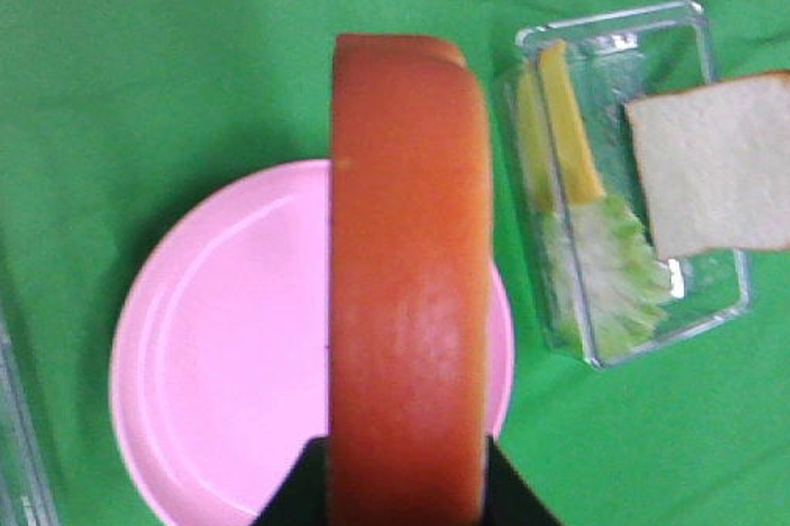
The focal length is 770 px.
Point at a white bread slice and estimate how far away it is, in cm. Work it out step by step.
Location: (759, 161)
Edges: (741, 77), (774, 249)
Size in pixels = √((774 - 741)² + (249 - 77)²) = 175 px
Physical size ≈ 9.8 cm
Distance from the camera = focal length · physical size / size in pixels = 770 · 9.8 / 175 = 43.1 cm
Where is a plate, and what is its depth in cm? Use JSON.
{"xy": [217, 380], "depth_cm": 37.5}
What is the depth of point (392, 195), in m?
0.083
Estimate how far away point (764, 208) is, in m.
0.442
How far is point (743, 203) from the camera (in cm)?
45.2
